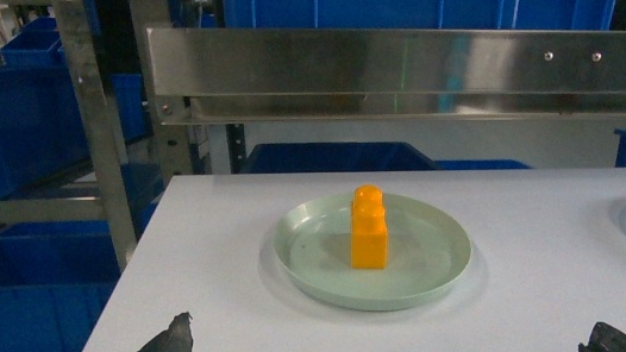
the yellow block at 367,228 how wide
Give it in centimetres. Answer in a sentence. A gripper closing on the yellow block at 367,228 needs an opening of about 2.9 cm.
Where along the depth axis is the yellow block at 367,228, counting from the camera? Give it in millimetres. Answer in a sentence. The yellow block at 367,228 appears at a camera distance of 394 mm.
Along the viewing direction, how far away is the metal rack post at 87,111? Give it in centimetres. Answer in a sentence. The metal rack post at 87,111 lies at roughly 63.4 cm from the camera.
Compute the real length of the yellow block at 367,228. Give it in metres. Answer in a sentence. Lengthwise, the yellow block at 367,228 comes in at around 0.074 m.
